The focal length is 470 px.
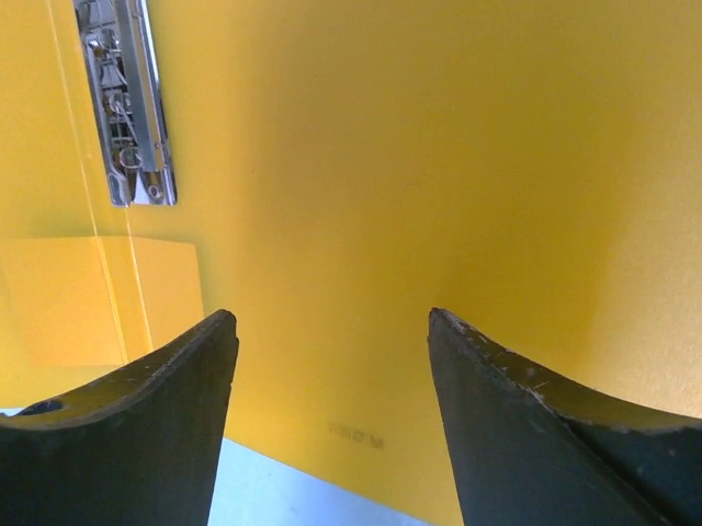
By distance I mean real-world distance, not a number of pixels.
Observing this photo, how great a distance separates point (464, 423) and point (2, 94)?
0.811 ft

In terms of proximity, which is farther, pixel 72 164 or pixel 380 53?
pixel 72 164

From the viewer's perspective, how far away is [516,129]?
0.473ft

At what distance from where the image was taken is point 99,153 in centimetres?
20.3

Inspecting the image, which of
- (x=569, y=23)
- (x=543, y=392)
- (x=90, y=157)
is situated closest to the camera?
(x=543, y=392)

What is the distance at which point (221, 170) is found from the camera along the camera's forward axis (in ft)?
0.610

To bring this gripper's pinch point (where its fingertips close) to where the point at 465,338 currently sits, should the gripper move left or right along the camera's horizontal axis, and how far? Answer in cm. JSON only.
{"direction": "right", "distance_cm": 3.4}

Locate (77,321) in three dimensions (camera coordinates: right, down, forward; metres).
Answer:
(-0.142, 0.030, 0.238)

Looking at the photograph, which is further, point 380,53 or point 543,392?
point 380,53

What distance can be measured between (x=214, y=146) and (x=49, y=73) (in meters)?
0.089

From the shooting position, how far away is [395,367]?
186 millimetres

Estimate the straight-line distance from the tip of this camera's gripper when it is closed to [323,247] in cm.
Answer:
3.9

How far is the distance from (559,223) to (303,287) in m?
0.096

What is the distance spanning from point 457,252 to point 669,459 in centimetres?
11.6

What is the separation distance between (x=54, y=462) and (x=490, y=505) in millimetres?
78

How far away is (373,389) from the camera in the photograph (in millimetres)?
192

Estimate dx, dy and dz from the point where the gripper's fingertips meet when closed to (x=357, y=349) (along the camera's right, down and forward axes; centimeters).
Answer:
(0.9, 1.7, 4.0)

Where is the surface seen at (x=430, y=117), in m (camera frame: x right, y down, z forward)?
(0.025, -0.046, 0.152)

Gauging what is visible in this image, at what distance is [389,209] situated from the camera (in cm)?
16.6

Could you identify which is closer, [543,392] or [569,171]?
[543,392]

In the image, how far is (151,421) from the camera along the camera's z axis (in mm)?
80

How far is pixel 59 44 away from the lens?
0.194m

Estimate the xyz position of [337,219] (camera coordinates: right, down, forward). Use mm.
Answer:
(-5, -16, 175)

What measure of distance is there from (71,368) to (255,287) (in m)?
0.136

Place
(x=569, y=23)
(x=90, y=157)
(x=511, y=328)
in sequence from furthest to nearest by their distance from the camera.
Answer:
(x=90, y=157) > (x=511, y=328) > (x=569, y=23)

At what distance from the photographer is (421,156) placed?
157mm

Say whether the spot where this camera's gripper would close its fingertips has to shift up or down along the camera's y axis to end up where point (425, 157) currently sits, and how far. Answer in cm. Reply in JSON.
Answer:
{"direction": "up", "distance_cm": 5.3}
